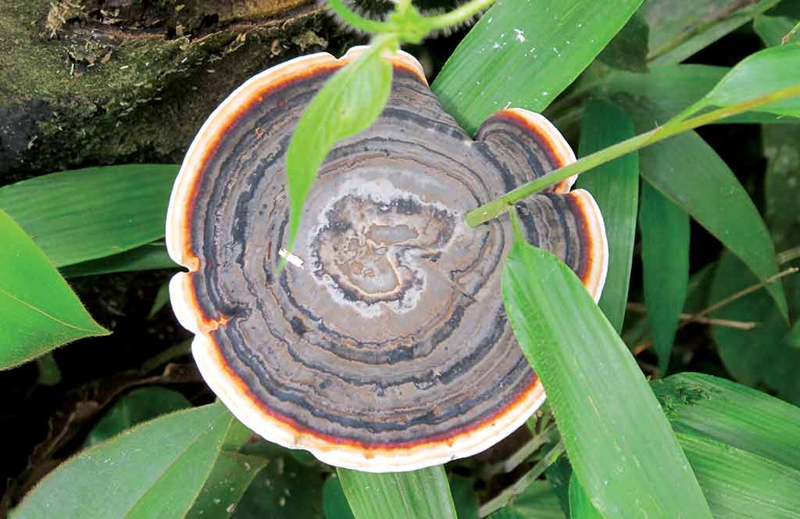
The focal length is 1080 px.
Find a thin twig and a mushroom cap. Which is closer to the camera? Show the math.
Thin twig: at (699, 319), depth: about 33.9 cm
Mushroom cap: at (368, 272), depth: about 23.3 cm
Comparison: 23.3 < 33.9
Closer to the camera: mushroom cap
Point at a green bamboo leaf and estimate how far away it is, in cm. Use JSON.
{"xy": [612, 199], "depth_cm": 28.2}
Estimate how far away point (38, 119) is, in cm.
26.1
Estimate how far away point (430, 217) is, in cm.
23.6
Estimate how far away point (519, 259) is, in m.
0.228
